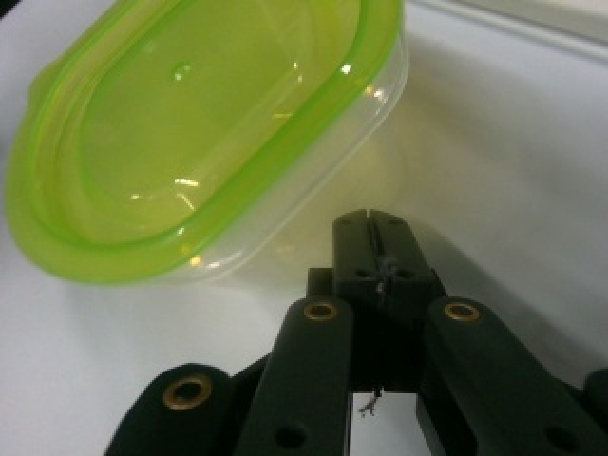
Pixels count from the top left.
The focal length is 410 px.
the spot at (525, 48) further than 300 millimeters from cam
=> no
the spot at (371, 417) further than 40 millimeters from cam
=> yes
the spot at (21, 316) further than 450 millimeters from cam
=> no
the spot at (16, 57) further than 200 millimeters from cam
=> yes
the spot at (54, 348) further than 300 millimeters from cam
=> no
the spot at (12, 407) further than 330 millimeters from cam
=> no
